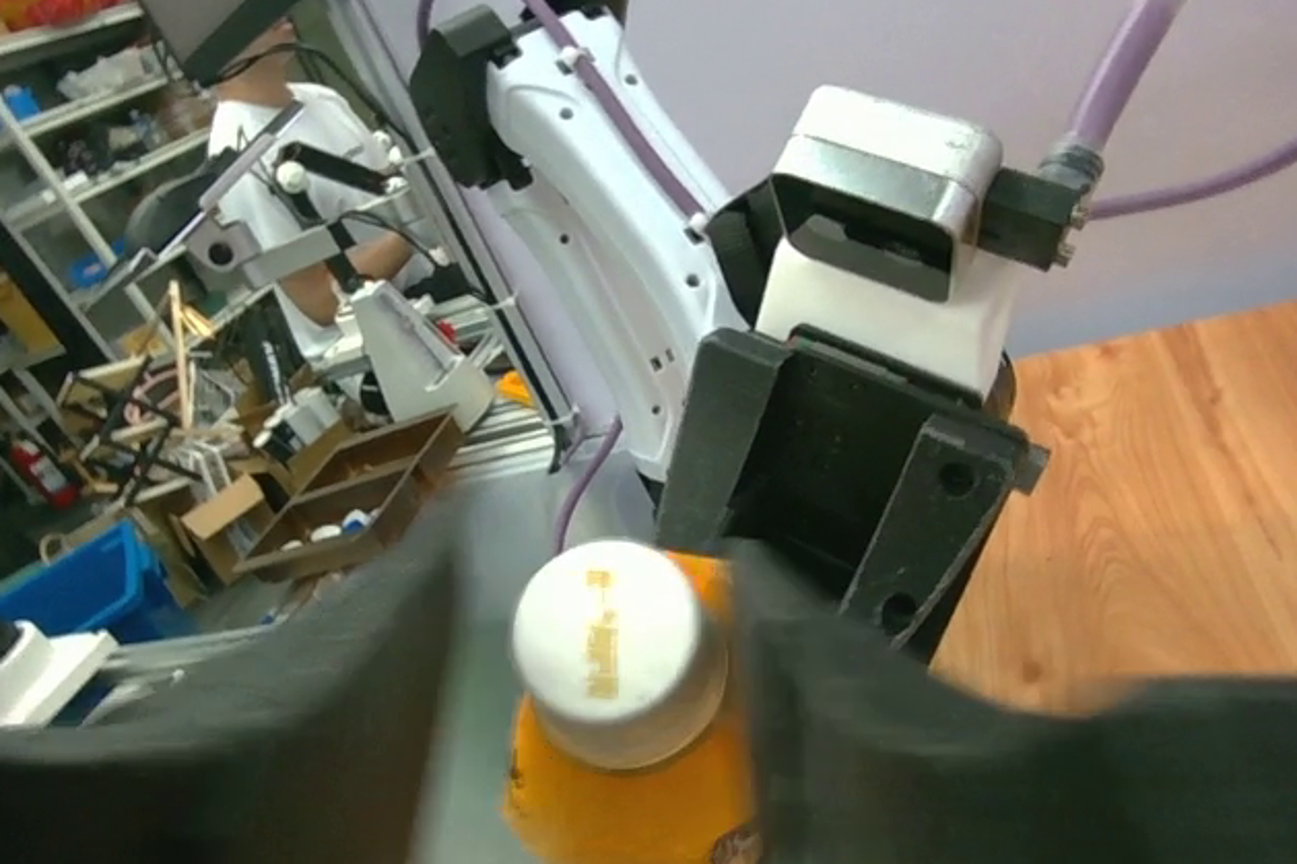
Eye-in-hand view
The white cap at (619, 650) width? (Unit: m)
Answer:
0.028
depth from camera for the white cap at (619, 650)
(Unit: m)
Answer:
0.128
